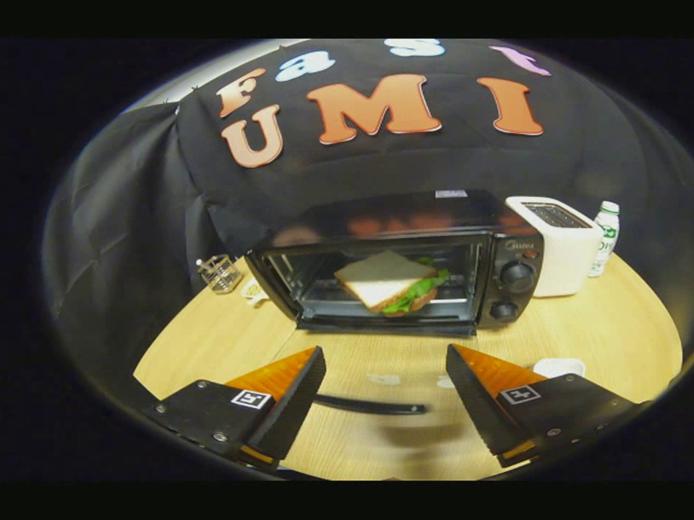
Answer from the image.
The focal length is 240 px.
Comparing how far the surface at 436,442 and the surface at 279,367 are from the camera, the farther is the surface at 436,442.
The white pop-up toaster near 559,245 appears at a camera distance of 221 millimetres.
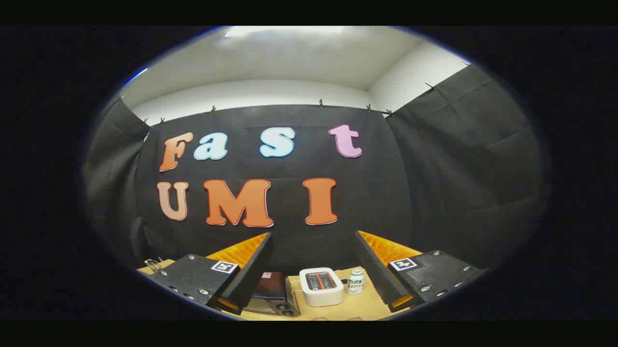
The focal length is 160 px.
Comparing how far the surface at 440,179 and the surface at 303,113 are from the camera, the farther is the surface at 303,113.
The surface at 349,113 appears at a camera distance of 1087 millimetres.
